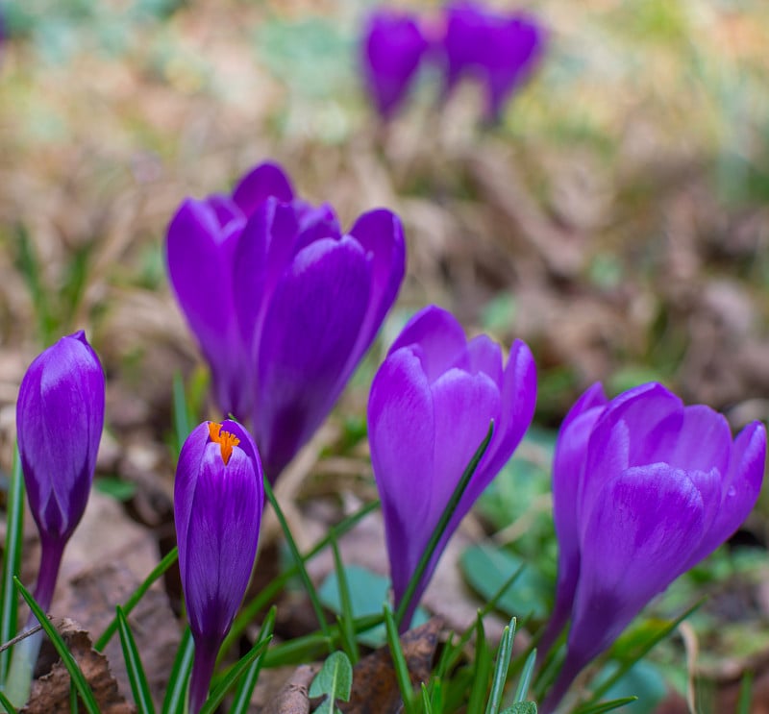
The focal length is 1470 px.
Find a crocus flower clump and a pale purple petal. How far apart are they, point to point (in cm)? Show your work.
Crocus flower clump: at (440, 430), depth ≈ 24.2 cm
Pale purple petal: at (632, 551), depth ≈ 23.8 cm
Offset in the image plane ≈ 3.7 cm
Depth offset = 24.2 - 23.8 = 0.4 cm
Distance = √(offset in the image plane² + depth offset²) = √(3.7² + 0.4²) = 3.7 cm
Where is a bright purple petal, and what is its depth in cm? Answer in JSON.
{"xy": [403, 457], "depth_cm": 24.4}
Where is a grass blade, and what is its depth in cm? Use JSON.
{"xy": [441, 528], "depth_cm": 25.0}
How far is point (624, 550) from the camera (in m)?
0.239
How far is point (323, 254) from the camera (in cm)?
25.2
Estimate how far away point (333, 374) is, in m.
0.264
